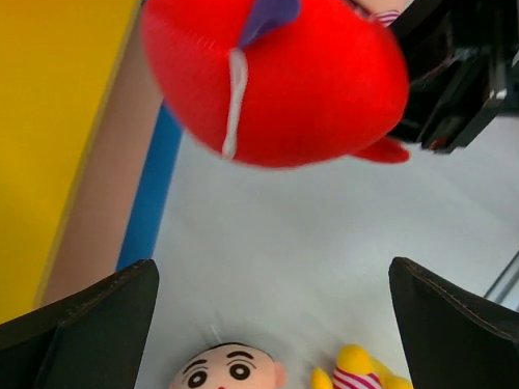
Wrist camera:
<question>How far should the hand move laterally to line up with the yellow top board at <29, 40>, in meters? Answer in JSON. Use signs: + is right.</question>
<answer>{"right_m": -0.221}</answer>
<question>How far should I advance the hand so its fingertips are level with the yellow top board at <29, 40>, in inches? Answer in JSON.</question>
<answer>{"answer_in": 10.8}</answer>
